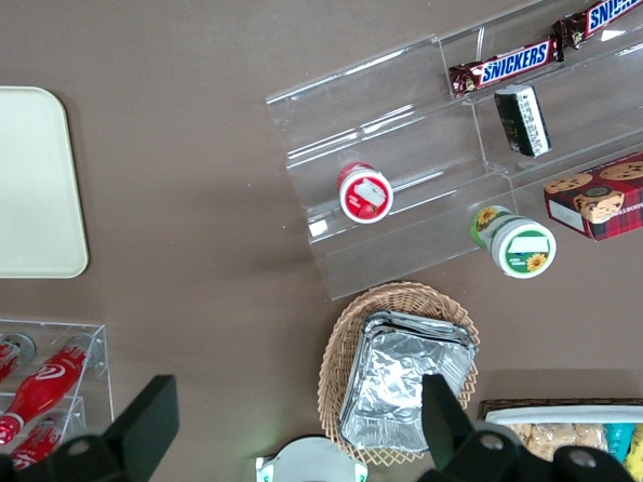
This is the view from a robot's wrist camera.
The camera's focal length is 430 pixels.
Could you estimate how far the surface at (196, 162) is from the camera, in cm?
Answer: 57.7
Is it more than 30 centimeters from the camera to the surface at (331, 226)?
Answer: Yes
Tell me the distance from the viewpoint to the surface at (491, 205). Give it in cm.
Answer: 44.0
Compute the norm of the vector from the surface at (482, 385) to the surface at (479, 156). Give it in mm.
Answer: 368
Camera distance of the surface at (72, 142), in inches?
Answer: 22.3
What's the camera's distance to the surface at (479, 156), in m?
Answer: 0.581
